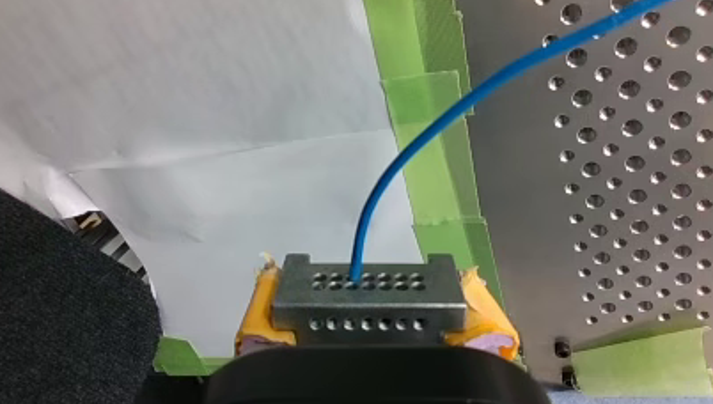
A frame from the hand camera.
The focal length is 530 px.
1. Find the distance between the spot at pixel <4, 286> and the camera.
0.40 m
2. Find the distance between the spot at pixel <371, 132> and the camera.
0.29 m
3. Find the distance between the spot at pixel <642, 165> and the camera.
0.26 m
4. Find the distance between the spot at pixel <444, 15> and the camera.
0.25 m
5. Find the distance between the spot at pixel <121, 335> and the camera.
0.43 m
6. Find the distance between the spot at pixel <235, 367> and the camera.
0.08 m
